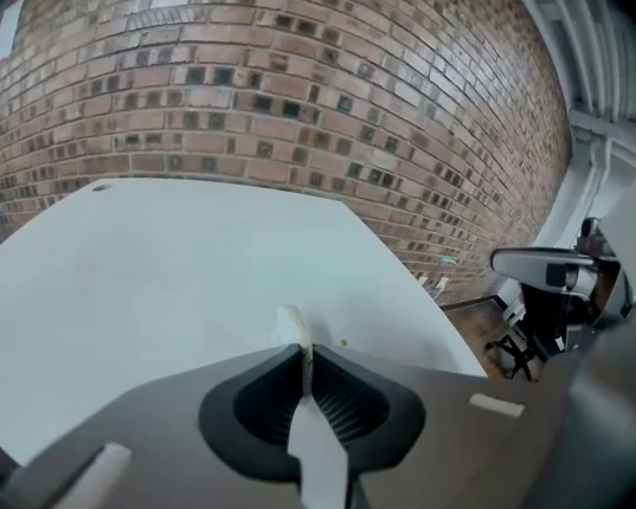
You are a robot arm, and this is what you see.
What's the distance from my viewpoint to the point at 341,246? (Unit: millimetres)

320

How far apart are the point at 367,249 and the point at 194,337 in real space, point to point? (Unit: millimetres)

307

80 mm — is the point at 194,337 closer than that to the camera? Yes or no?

No.

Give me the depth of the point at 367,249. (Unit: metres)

0.341

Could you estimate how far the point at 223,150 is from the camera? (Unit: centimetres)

41.3

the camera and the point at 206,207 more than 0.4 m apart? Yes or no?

No.

